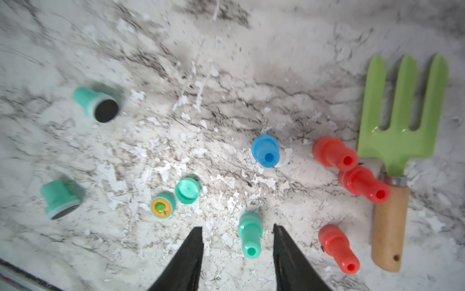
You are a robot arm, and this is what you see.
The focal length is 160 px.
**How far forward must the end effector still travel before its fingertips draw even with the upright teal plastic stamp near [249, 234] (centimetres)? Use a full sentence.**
The gripper's remaining advance to be level with the upright teal plastic stamp near [249, 234] is 4.3 centimetres.

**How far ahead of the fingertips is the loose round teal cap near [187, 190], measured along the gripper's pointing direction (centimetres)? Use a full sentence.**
The approach-axis offset between the TCP and the loose round teal cap near [187, 190] is 7.6 centimetres.

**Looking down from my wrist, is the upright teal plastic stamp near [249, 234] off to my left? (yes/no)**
No

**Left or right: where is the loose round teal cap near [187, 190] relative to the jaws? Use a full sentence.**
With respect to the fingers, the loose round teal cap near [187, 190] is located on the left.

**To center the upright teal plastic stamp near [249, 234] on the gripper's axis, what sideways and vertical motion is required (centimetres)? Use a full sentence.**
The in-plane displacement from the gripper axis to the upright teal plastic stamp near [249, 234] amounts to 1.5 centimetres to the right and 5.5 centimetres down.

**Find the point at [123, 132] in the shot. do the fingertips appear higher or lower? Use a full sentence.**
In the shot, the fingertips appear lower than the point at [123, 132].

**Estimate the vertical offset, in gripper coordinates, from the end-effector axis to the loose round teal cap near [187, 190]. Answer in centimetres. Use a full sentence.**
For the arm to point straight at the loose round teal cap near [187, 190], its up/down shift in the tool frame is 3.4 centimetres down.

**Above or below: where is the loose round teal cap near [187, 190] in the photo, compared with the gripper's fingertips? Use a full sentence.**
In the photo, the loose round teal cap near [187, 190] is above the gripper's fingertips.

